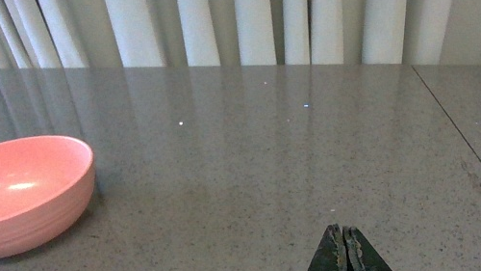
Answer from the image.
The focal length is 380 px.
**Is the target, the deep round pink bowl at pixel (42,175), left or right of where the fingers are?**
Left

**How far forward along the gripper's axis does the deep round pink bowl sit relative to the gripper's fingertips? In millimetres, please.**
232 mm

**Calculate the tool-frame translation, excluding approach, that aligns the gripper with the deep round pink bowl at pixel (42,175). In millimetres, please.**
Left by 257 mm, down by 139 mm

